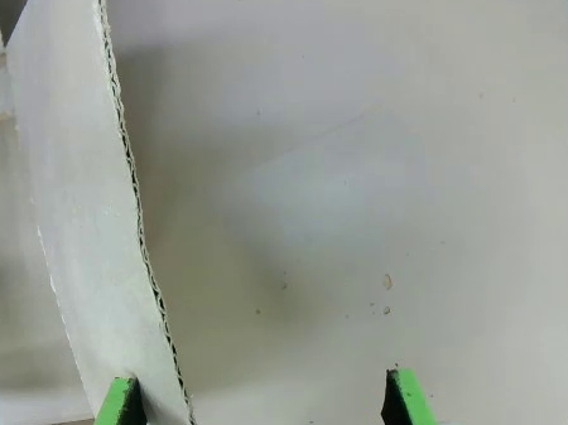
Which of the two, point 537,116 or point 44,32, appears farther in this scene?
point 537,116

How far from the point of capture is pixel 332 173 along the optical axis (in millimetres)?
319

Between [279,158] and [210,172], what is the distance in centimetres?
4.8

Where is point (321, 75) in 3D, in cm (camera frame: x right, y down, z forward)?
(2.7, -9.7, 31.3)

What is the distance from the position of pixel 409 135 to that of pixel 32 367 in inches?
13.09

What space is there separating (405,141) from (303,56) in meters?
0.095

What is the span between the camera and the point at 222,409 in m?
0.321

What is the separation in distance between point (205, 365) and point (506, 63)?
335 millimetres

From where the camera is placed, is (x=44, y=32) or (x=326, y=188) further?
(x=326, y=188)

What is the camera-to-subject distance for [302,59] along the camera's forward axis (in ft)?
1.021

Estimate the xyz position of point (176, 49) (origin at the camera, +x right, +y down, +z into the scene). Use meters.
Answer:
(-0.073, -0.115, 0.301)

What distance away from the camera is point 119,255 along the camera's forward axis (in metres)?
0.119

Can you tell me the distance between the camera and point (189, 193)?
0.308m

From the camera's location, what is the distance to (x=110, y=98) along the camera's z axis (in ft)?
0.335

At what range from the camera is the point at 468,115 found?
328 mm

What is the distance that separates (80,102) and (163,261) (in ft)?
0.672

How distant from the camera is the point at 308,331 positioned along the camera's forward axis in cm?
32.4

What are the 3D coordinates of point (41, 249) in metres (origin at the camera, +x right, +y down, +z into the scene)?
(-0.172, 0.023, 0.292)

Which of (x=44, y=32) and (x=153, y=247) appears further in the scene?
(x=153, y=247)

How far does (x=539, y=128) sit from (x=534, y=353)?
0.193m

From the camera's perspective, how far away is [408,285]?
0.330m
